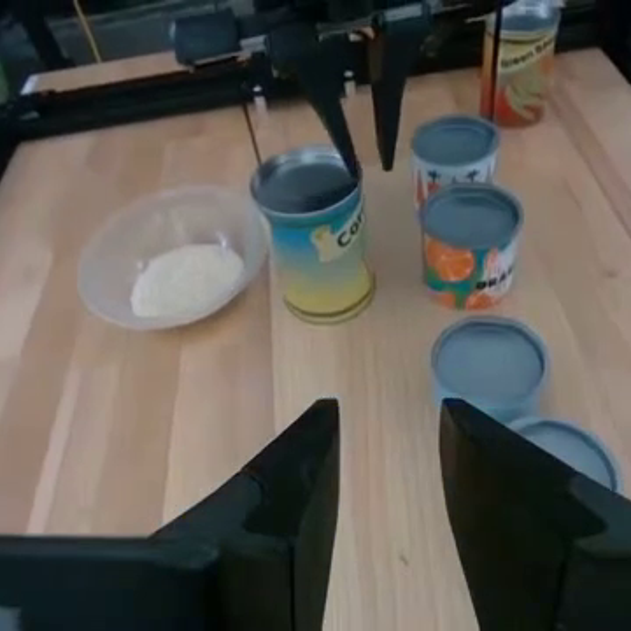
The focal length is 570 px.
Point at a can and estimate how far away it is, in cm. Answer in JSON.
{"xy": [304, 184], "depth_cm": 33.8}
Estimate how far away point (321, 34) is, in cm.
30.4
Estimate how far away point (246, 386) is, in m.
0.425
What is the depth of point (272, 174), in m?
0.346
